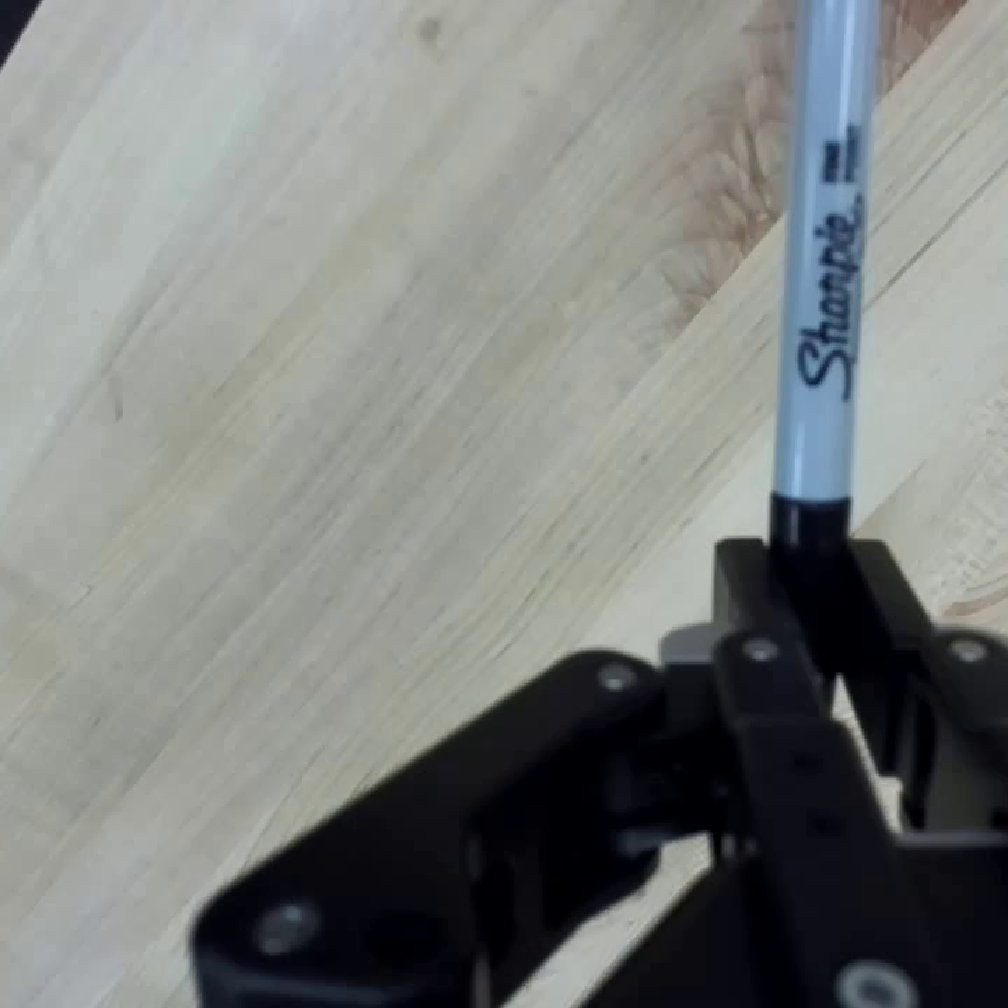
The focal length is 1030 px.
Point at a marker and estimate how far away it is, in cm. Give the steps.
Position in the image: (836, 247)
Edges: (786, 274), (861, 278)
Apparent size = sqrt((861 - 786)^2 + (278 - 274)^2) = 75 px
Actual size: about 1.1 cm
Distance = focal length * actual size / apparent size = 1030 * 1.1 / 75 = 15.1 cm
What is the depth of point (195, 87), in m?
0.29
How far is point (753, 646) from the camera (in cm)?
12.8
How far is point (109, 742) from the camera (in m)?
0.36
